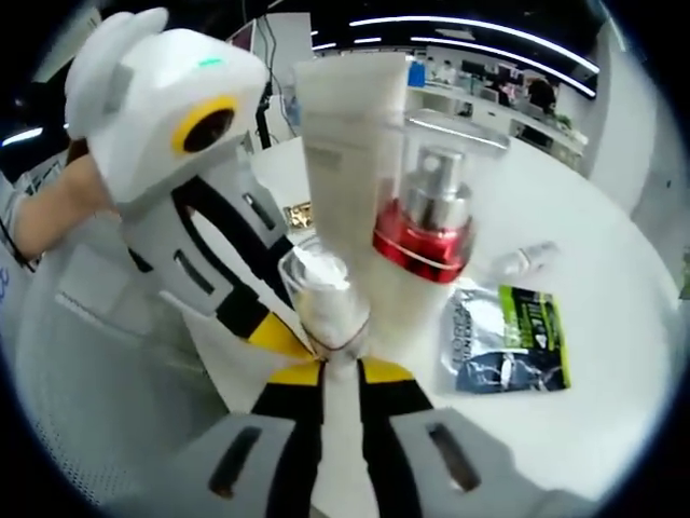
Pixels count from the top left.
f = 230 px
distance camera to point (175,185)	3.2 in
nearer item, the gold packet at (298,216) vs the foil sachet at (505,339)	the foil sachet
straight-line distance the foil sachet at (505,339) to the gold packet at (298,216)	11.1 in
